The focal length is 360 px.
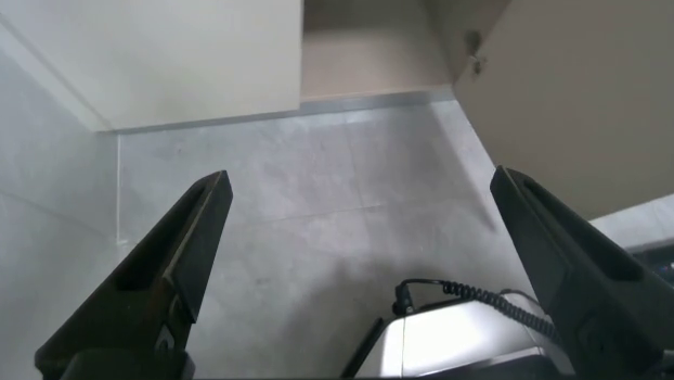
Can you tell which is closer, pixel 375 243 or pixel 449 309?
pixel 449 309

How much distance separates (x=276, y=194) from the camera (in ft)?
2.791

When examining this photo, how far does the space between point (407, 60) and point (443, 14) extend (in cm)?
13.9

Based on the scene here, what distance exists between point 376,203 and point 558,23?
50.1 cm

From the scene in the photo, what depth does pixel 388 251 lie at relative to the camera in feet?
2.736

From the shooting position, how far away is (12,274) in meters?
0.464

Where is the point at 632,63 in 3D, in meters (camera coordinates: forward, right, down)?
(0.483, 0.405, -0.173)

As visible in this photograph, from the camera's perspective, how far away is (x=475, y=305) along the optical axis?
56.0 cm

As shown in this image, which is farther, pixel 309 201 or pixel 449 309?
pixel 309 201

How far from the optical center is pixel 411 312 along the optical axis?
1.856ft

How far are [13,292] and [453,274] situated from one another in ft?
2.609

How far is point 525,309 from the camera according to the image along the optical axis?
571 mm

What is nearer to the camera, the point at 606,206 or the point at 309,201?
the point at 606,206

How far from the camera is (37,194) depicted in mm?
530

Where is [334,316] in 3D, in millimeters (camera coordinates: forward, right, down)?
(770, -6, 277)

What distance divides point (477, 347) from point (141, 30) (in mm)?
694

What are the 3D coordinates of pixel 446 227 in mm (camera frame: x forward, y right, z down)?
(873, 272, 93)

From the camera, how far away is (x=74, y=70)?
0.559 meters

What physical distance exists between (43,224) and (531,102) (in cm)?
84.7

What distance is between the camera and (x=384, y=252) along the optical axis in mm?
832

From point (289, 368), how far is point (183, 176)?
19.44 inches
